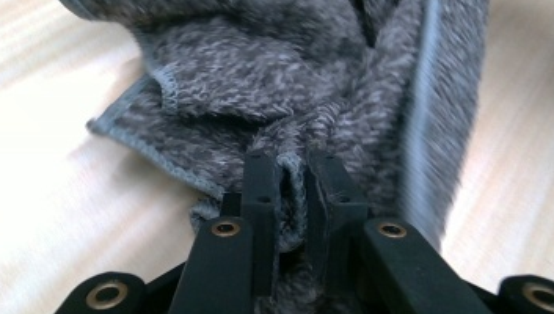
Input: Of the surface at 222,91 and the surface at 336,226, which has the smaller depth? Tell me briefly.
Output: The surface at 336,226, I think.
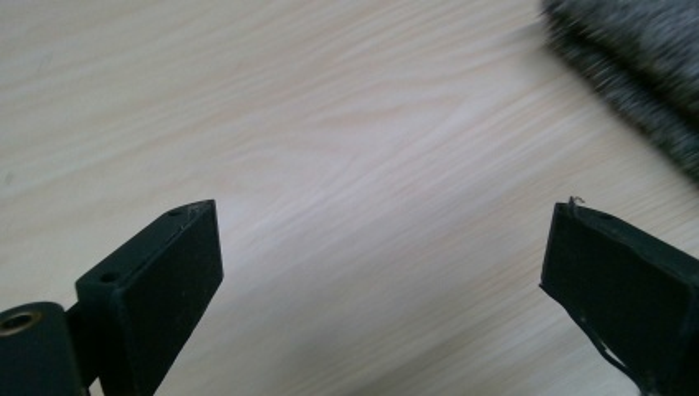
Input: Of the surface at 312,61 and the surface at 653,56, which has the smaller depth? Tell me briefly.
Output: The surface at 653,56, I think.
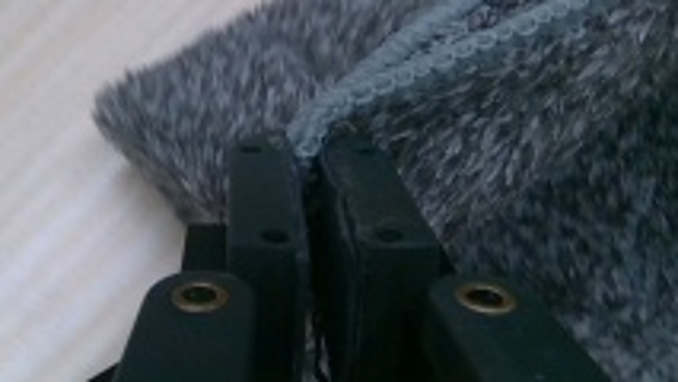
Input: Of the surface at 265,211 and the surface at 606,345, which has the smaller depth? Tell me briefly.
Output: The surface at 265,211, I think.
